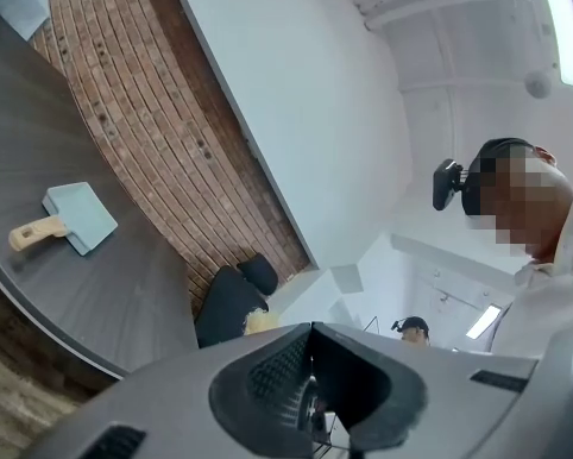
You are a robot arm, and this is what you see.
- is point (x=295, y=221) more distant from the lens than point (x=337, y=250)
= no
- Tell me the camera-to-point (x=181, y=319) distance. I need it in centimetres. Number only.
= 50.0
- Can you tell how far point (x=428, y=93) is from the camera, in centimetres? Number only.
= 116.2
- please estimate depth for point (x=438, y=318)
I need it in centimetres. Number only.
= 278.8
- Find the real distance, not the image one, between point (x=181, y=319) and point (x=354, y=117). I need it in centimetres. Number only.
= 152.0
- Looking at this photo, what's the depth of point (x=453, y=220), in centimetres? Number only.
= 120.8
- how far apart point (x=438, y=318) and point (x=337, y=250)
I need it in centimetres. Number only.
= 356.7
